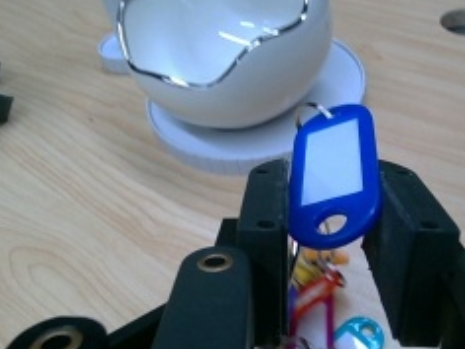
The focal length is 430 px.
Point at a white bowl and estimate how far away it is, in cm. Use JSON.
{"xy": [225, 24], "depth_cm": 32.0}
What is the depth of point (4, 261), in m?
0.258
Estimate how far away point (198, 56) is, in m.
0.309
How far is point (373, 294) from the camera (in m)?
0.222
